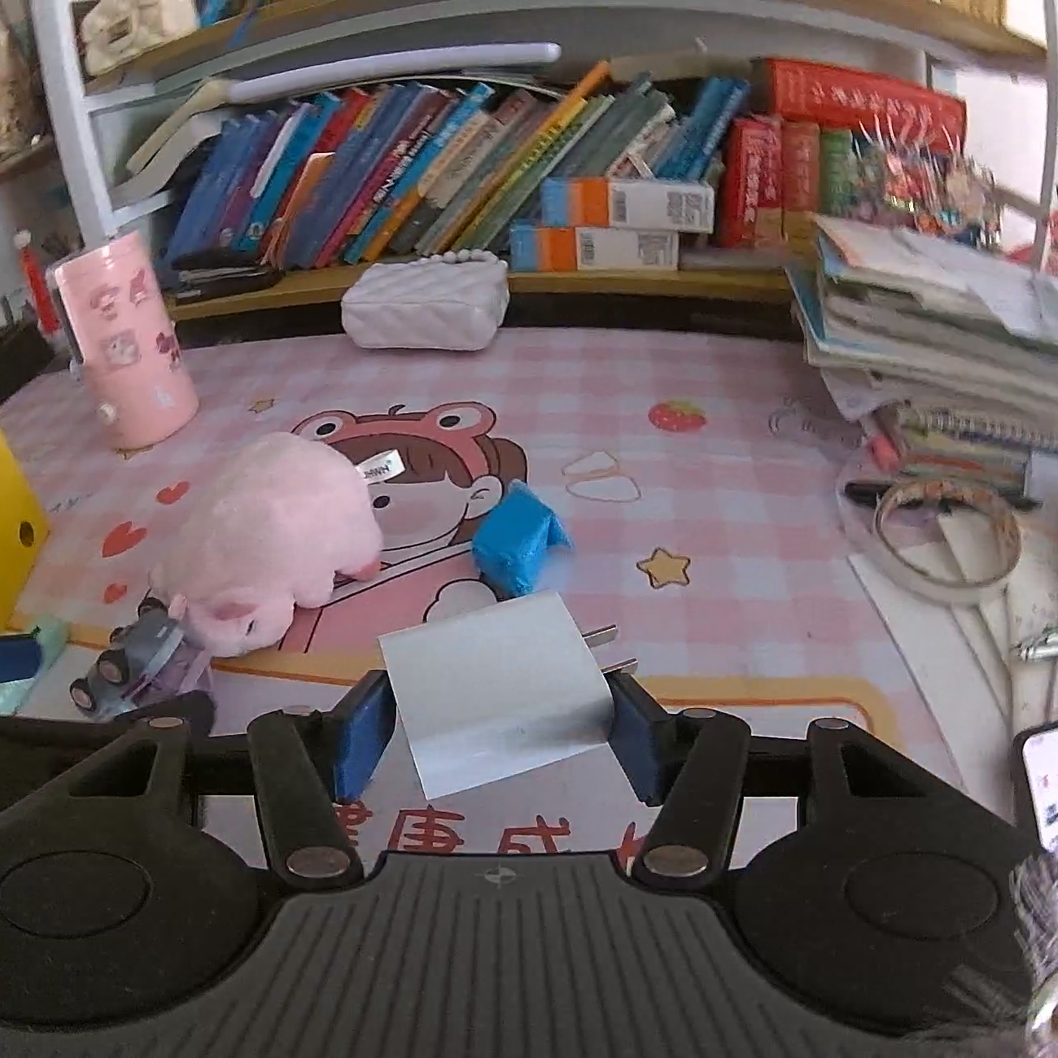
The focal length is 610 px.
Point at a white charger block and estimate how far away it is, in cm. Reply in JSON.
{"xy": [501, 692], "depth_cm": 13.0}
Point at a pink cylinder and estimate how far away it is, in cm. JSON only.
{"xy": [135, 373], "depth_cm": 37.9}
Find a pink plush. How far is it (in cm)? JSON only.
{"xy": [284, 519], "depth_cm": 23.3}
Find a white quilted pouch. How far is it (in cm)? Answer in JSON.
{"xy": [438, 303], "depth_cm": 42.6}
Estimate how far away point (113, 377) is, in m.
0.371
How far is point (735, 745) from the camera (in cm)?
8.3
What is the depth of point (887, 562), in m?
0.252
